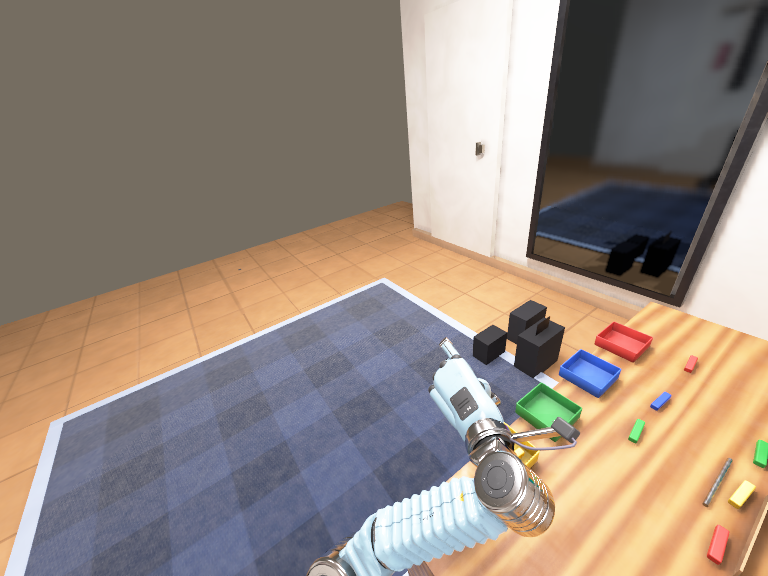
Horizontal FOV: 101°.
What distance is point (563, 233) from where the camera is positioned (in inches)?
92.79

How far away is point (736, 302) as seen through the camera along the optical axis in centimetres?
175.8

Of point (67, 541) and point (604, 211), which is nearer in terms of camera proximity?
point (67, 541)

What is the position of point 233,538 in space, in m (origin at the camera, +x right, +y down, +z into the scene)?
(-0.617, 1.026, 1.298)

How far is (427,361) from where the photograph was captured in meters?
2.037

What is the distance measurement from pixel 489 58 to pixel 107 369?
3.625 m

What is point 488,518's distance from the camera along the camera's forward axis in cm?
35.5

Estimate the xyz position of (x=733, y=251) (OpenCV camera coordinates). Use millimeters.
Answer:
(1867, -195, 1692)

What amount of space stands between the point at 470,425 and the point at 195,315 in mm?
3032

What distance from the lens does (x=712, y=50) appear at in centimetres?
146.0

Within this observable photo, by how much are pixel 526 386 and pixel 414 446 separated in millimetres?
729

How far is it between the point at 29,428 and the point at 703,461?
3.135 meters

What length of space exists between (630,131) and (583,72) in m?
0.455

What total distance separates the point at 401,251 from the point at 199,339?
7.002 feet

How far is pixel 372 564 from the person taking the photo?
1.342ft

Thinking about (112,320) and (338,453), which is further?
(112,320)

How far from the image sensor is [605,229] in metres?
2.112

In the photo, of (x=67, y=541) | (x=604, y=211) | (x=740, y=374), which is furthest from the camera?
(x=604, y=211)

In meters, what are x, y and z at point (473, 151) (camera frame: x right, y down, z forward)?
(0.771, -1.176, 2.730)

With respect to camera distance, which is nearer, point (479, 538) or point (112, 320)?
point (479, 538)

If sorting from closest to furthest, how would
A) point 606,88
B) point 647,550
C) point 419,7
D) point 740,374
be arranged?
point 647,550, point 740,374, point 606,88, point 419,7

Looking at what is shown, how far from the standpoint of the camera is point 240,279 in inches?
133.99

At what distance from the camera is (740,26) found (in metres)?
1.372
